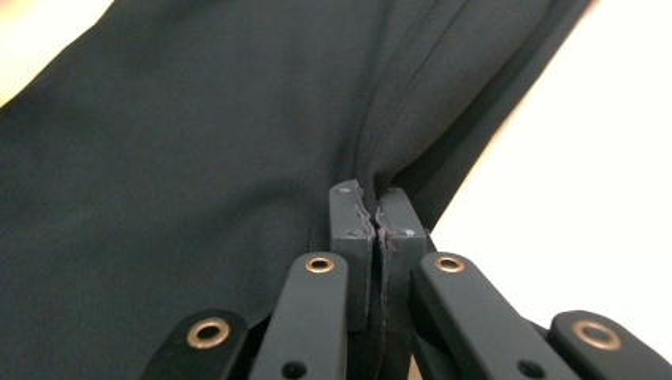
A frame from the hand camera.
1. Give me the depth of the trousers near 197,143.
6.9 inches.
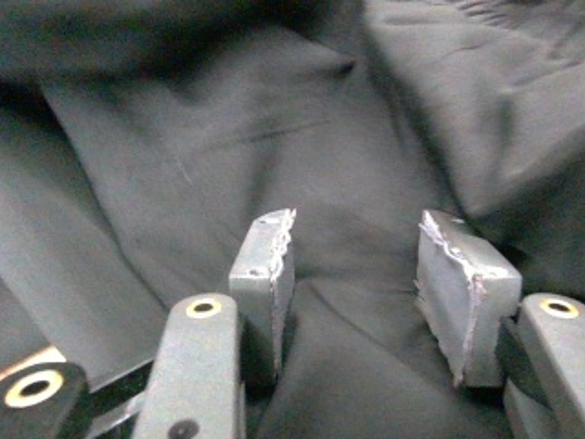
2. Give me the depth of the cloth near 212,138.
7.8 inches.
